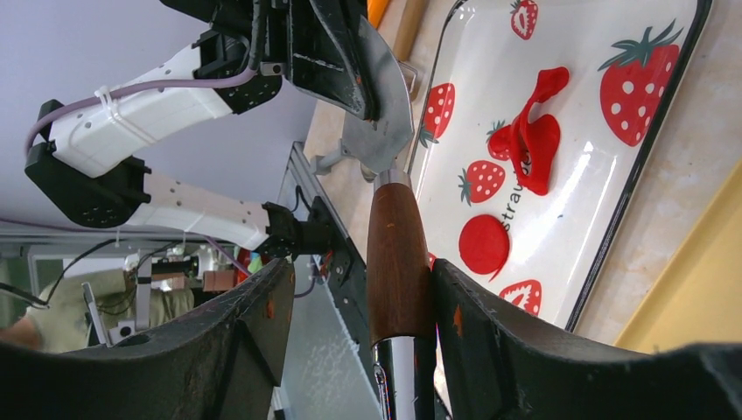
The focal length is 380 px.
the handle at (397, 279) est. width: 23 millimetres
